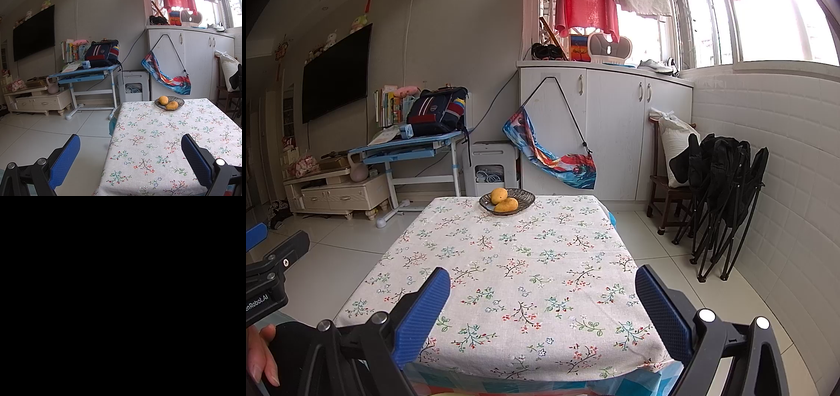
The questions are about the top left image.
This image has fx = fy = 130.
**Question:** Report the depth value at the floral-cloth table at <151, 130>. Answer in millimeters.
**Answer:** 423 millimeters or so.

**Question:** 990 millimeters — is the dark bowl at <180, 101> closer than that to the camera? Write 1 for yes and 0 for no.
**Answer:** 1

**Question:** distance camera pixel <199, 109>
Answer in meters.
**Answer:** 0.509 meters.

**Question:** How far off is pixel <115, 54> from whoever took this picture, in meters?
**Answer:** Roughly 1.220 meters from the viewpoint.

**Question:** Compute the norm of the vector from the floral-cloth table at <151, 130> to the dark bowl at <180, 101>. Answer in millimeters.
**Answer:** The distance is about 271 millimeters.

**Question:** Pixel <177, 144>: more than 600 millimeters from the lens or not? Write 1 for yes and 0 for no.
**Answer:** 0

